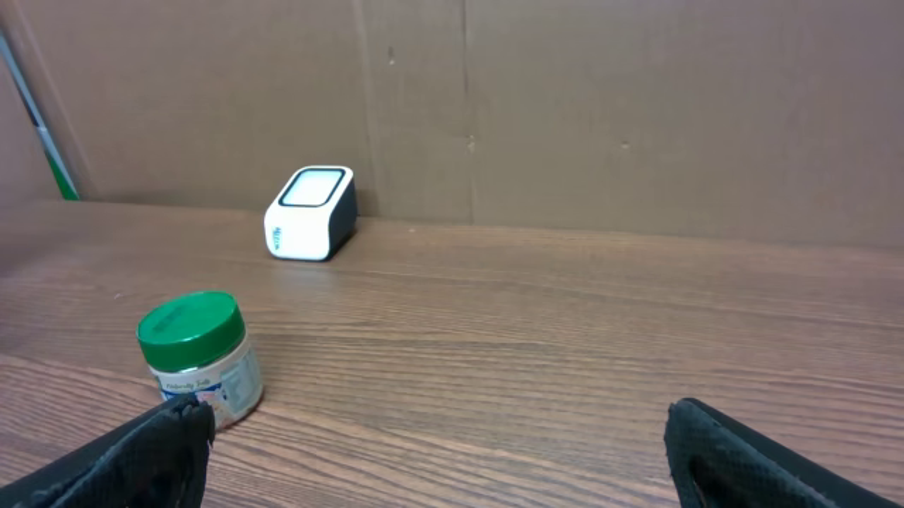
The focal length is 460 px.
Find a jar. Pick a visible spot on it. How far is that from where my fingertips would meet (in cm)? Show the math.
Where the fingertips would meet: at (446, 420), depth ≈ 9.5 cm
Jar: at (192, 337), depth ≈ 29.8 cm
Forward = object depth - fingertip depth = 29.8 - 9.5 = 20.3 cm
Right of the fingertips ≈ -16.7 cm
Down from the fingertips ≈ 2.1 cm
Straight-line distance = √(forward² + right² + down²) = √(20.3² + (-16.7)² + 2.1²) = 26.4 cm
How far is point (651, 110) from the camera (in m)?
0.53
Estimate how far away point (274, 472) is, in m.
0.30
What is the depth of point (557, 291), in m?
0.48
